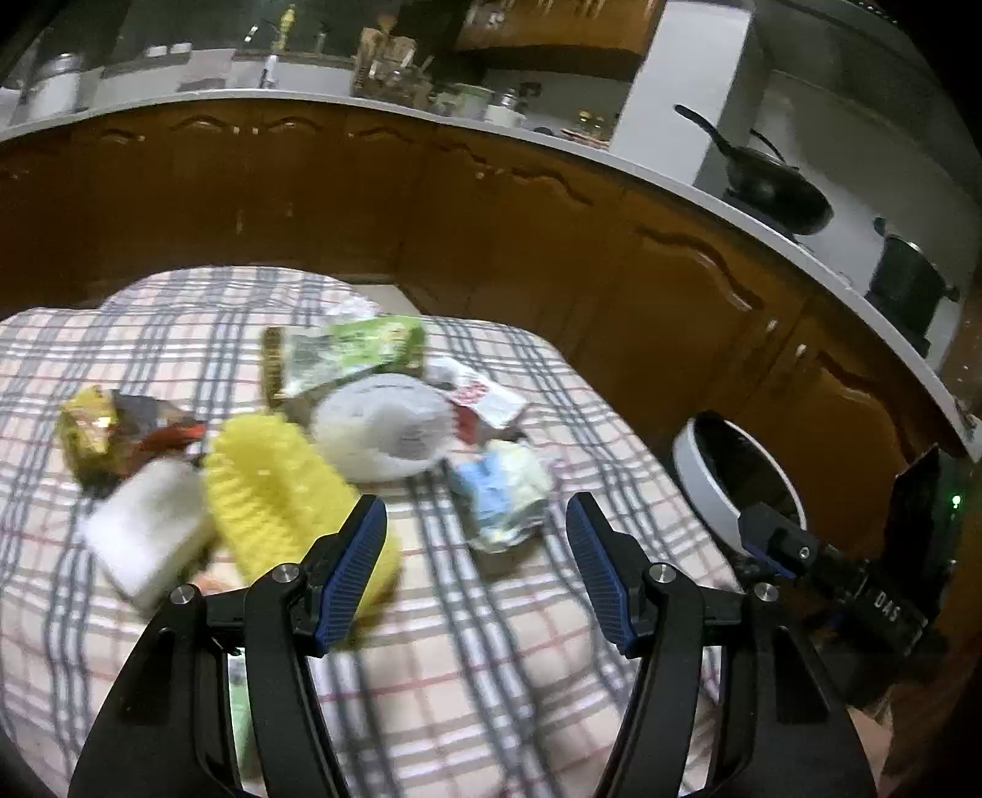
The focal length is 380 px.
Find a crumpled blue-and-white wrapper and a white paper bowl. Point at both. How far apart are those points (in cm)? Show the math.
Crumpled blue-and-white wrapper: at (499, 495), depth ≈ 20.0 cm
White paper bowl: at (383, 432), depth ≈ 20.9 cm
Gap across the image ≈ 7.2 cm
Depth gap = 20.9 - 20.0 = 0.9 cm
Straight-line distance = sqrt(gap across the image^2 + depth gap^2) = sqrt(7.2^2 + 0.9^2) = 7.3 cm
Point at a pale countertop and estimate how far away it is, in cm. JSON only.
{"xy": [687, 188], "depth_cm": 55.8}
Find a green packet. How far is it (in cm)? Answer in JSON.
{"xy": [353, 353], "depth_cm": 24.7}
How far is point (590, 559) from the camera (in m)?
0.092
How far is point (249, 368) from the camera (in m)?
0.273
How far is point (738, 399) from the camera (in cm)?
58.9
